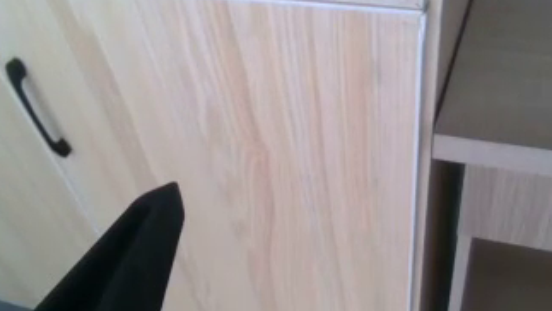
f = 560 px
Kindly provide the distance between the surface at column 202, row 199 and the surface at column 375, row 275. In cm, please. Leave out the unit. 21.0
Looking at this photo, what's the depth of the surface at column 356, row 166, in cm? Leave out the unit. 51.1
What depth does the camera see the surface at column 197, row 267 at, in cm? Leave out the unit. 72.4
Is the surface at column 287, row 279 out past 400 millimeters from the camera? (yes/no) Yes
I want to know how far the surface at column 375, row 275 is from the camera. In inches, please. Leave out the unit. 24.2
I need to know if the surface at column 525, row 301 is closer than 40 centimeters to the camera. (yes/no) No
